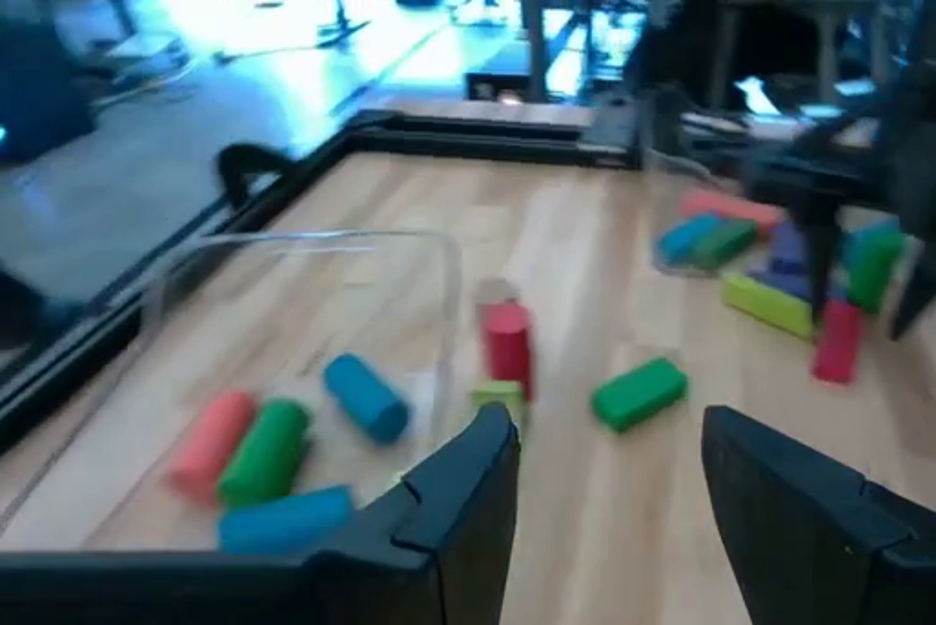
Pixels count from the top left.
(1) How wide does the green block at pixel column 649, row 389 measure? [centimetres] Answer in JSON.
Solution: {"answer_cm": 3.2}
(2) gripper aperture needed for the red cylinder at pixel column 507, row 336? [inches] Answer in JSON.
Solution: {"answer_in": 1.1}
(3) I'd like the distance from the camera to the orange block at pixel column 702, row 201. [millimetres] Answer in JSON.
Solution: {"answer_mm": 562}
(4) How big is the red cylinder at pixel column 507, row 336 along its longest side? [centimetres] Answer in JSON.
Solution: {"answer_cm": 4.8}
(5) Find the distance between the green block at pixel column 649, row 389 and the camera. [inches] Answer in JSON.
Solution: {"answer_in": 14.9}
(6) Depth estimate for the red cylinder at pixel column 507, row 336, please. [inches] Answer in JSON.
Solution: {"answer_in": 14.0}
